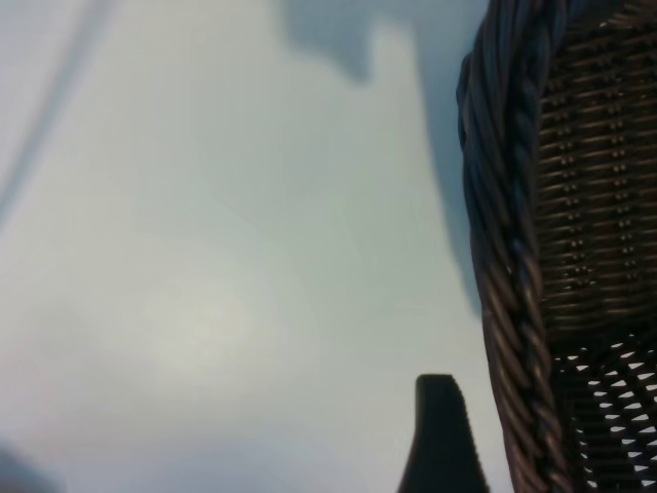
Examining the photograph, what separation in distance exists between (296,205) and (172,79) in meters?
0.068

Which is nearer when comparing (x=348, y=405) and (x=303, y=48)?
(x=303, y=48)

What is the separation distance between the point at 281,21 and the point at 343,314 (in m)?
0.125

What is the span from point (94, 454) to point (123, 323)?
2.76 inches

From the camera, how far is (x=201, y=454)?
25.3cm

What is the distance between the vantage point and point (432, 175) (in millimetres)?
225

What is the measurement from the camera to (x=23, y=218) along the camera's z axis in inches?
8.30

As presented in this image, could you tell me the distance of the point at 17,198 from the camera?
0.208m

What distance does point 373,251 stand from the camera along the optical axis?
232 millimetres

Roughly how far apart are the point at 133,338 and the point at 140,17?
0.131m

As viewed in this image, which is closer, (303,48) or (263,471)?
(303,48)

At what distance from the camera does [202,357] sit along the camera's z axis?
238 millimetres

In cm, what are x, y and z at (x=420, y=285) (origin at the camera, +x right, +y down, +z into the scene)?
(3.9, 2.4, 24.0)

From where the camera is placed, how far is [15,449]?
24.4 cm

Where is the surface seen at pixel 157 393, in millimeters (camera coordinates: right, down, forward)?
(-80, 73, 241)

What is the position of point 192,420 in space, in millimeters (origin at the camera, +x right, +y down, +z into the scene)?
(-66, 87, 247)

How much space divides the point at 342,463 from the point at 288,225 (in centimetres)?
12.6

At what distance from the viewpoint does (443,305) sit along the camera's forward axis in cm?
24.4

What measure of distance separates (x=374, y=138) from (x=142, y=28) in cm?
9.6

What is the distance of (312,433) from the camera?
10.10 inches
